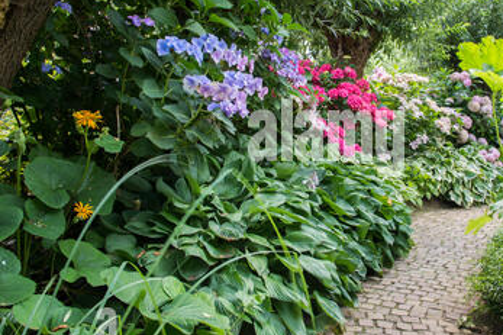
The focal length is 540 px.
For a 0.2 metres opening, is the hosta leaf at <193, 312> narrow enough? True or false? true
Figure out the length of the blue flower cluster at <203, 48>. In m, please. 0.41 metres
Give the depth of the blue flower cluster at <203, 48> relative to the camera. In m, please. 2.25 metres
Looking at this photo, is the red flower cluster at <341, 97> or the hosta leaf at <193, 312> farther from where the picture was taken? the red flower cluster
